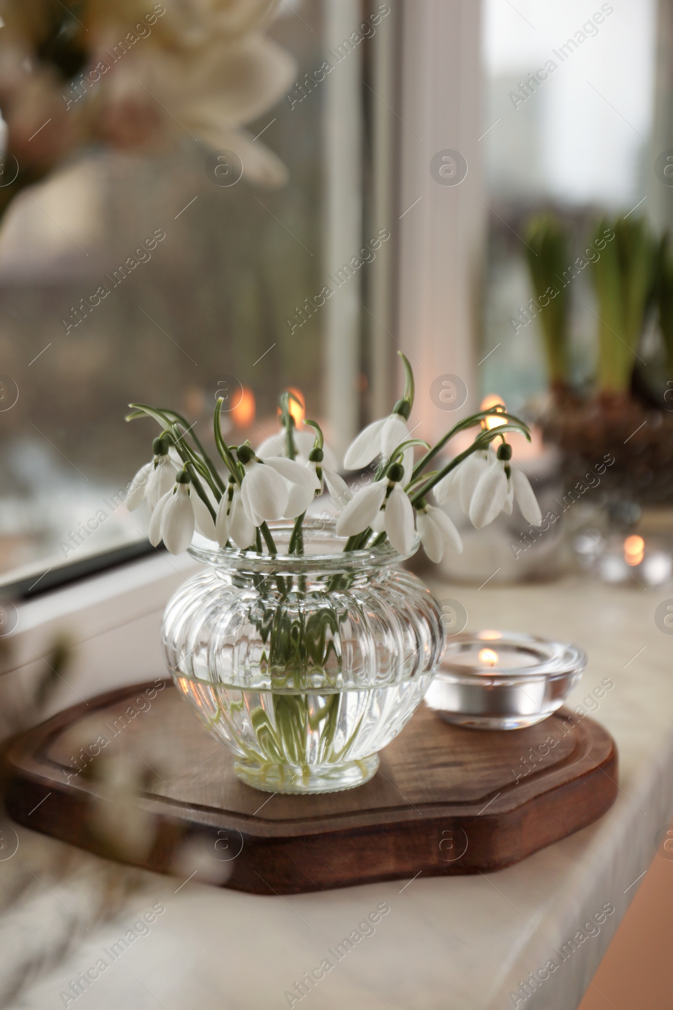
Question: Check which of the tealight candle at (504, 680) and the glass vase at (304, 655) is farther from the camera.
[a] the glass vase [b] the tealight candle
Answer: [b]

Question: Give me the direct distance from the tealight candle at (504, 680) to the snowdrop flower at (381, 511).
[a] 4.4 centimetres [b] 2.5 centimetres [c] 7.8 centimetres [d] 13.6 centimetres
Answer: [d]

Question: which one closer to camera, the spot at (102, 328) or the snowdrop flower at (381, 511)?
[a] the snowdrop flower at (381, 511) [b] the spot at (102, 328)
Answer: [a]

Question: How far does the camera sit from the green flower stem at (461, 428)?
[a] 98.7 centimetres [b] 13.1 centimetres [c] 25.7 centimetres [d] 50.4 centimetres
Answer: [d]

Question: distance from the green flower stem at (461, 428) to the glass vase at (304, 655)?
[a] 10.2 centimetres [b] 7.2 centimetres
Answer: [a]

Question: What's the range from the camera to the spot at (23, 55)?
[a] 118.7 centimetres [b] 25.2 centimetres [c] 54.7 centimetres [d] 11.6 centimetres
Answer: [b]

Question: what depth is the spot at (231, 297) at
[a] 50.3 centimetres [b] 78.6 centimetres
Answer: [b]

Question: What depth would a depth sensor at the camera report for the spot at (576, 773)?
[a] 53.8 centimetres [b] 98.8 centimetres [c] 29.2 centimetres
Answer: [a]

